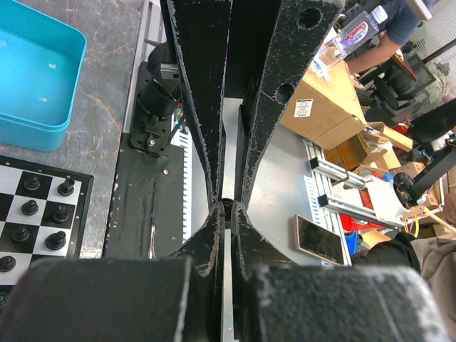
On screen, must the black pawn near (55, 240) move down or up to reach the blue tray near (41, 49)?
[1] up
[2] down
Answer:
[1] up
Give the horizontal direction the blue tray near (41, 49) has to move in to be centred in the image.
[1] left
[2] right
Answer:
[2] right
Assuming the gripper does not move, does the chessboard near (45, 199) need to slide leftward to line up with it?
[1] Yes
[2] No
Answer:
[2] No
Based on the image, should the gripper go right or left to steer clear of the black pawn?
[1] left
[2] right
Answer:
[2] right
Which direction in the image, down or up, should the blue tray near (41, 49) be moved toward the chessboard near (45, 199)?
[1] down
[2] up
Answer:
[1] down
